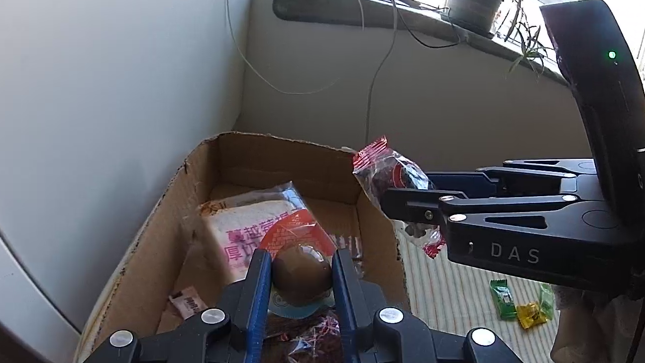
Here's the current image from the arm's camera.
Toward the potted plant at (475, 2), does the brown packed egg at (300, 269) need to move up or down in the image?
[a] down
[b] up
[b] up
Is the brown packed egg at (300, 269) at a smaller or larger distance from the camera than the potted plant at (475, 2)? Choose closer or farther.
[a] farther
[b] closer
[b] closer
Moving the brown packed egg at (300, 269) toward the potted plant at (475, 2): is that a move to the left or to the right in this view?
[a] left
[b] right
[b] right
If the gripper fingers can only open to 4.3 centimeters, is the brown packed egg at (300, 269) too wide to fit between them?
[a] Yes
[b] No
[b] No
